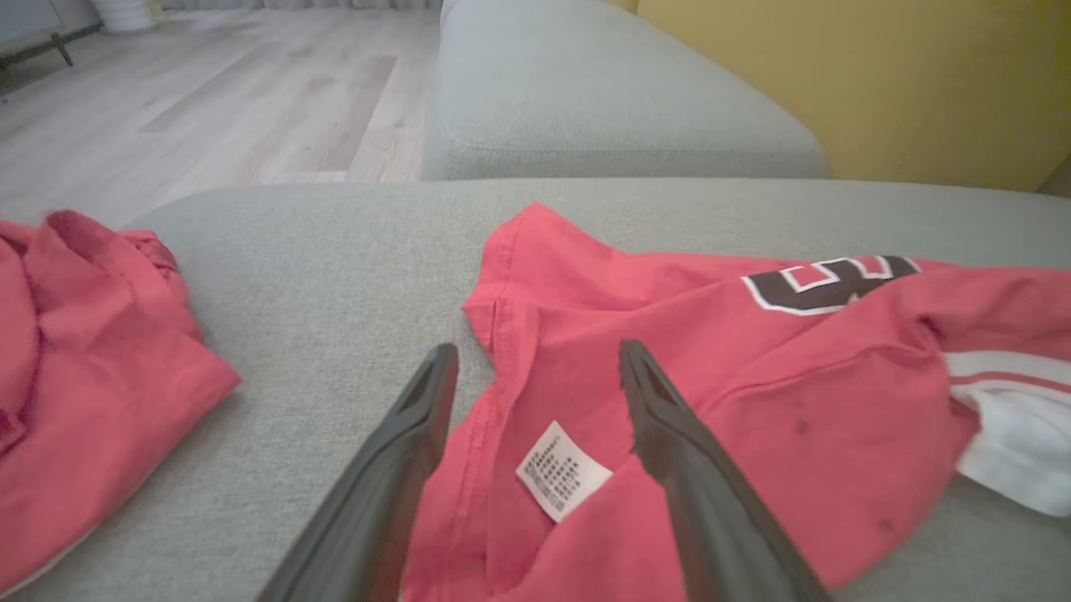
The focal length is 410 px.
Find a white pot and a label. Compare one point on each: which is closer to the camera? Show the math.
White pot: pixel (124, 22), depth ≈ 216.2 cm
Label: pixel (559, 473), depth ≈ 14.4 cm
Comparison: 14.4 < 216.2
Answer: label
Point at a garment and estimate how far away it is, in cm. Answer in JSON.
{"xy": [801, 348], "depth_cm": 15.2}
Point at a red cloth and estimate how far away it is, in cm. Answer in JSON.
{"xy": [113, 377], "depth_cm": 14.9}
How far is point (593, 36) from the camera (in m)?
0.80
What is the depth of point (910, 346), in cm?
14.5
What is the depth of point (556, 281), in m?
0.22
